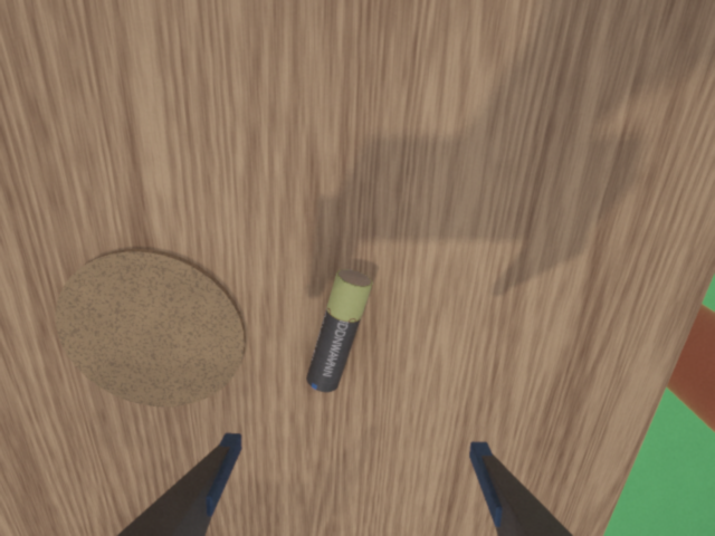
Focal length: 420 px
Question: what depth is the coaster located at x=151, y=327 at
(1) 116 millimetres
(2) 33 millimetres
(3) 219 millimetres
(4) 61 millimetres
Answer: (3) 219 millimetres

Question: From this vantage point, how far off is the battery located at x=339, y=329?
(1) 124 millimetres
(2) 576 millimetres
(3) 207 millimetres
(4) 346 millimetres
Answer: (3) 207 millimetres

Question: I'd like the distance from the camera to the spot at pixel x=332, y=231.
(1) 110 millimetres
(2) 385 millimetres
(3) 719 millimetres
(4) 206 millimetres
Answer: (4) 206 millimetres

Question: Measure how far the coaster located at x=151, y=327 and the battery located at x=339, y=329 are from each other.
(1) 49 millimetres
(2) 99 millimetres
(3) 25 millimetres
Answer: (2) 99 millimetres

